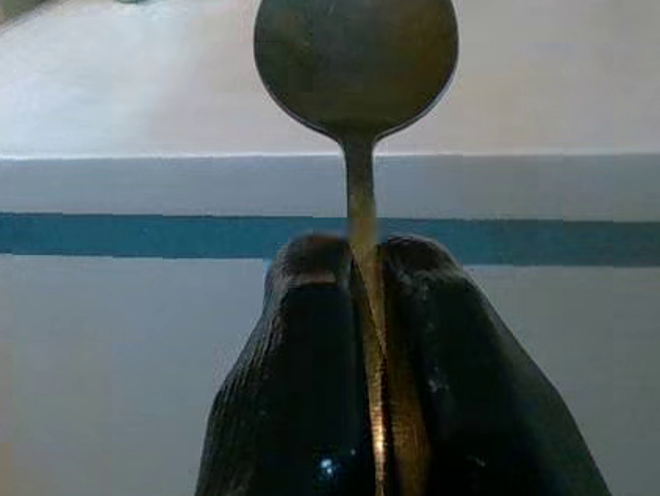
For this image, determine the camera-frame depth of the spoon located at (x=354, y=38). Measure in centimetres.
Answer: Somewhere near 11.5 centimetres.
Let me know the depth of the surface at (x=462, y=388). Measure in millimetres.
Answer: Its depth is about 64 millimetres.
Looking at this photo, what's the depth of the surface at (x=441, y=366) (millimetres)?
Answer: Roughly 66 millimetres.
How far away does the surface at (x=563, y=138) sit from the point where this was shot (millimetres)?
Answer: The depth is 248 millimetres.
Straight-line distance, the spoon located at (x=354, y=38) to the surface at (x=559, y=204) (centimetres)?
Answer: Roughly 15.3 centimetres.
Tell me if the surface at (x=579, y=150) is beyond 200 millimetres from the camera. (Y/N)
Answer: Y
